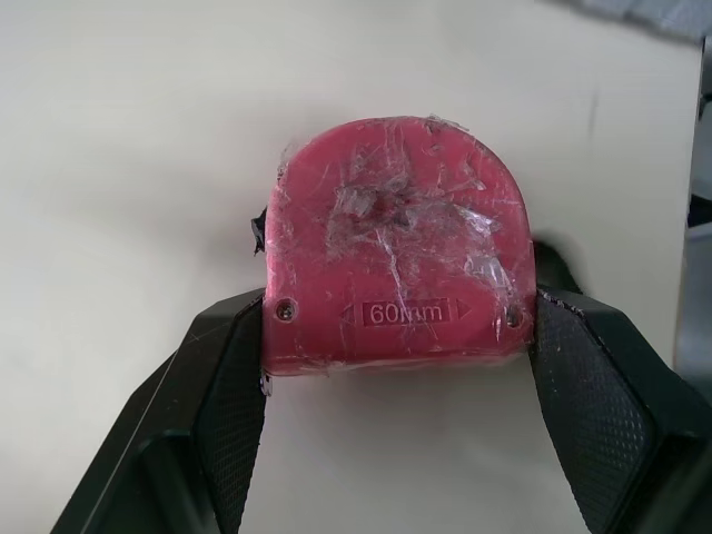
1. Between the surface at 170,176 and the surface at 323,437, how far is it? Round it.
Around 7 centimeters.
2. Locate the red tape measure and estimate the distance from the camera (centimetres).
396,234, 9 centimeters
